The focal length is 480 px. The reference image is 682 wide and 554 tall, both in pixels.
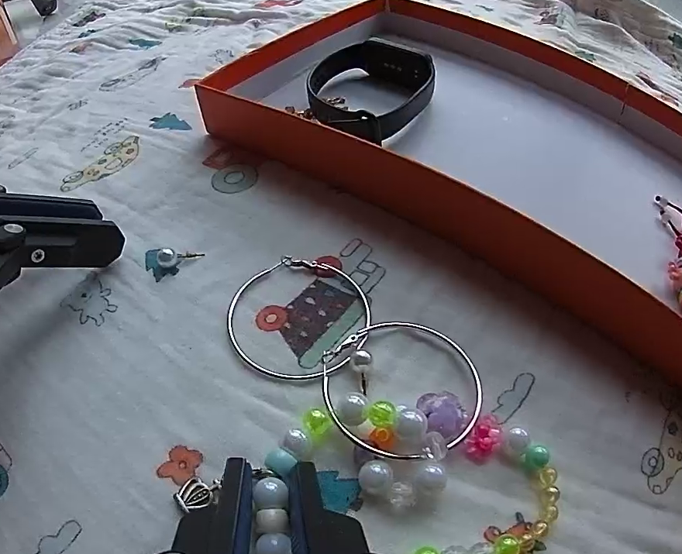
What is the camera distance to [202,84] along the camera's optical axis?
0.219 m

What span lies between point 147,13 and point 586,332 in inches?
17.95

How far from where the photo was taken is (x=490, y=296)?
0.171m

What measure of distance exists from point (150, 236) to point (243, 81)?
110 mm

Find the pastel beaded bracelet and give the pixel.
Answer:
(425,474)

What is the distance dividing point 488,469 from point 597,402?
0.050 m

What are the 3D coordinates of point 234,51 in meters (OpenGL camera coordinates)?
(-0.071, 0.166, -0.314)

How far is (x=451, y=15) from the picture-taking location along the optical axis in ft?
0.978

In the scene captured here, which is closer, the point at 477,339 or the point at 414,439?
the point at 414,439

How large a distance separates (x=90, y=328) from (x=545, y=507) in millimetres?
166

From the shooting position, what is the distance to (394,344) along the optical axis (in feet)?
0.514

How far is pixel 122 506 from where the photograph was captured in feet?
0.379

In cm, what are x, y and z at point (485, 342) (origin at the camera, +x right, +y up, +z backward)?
(5.0, -2.1, -15.8)

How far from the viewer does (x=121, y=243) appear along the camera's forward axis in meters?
0.171

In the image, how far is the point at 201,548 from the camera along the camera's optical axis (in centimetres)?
7.2

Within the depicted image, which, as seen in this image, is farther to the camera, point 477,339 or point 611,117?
point 611,117

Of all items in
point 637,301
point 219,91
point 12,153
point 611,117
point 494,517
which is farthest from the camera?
point 611,117

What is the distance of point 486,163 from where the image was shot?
222mm
